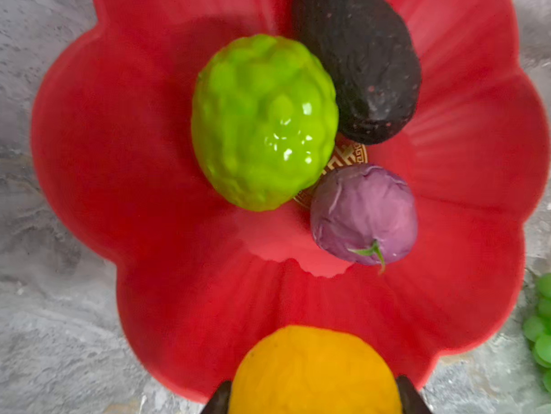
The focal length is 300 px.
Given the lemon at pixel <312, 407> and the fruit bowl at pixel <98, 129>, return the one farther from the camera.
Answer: fruit bowl
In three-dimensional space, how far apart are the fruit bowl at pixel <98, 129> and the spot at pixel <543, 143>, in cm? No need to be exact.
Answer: 24
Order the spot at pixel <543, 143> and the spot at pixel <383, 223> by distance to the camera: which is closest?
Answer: spot at pixel <383, 223>
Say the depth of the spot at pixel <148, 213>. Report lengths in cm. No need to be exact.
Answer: 15
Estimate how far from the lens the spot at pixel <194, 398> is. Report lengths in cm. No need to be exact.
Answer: 13
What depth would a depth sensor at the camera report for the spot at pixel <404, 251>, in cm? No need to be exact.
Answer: 15
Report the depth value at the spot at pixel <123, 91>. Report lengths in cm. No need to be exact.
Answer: 14
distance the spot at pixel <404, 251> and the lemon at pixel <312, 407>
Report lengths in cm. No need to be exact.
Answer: 10
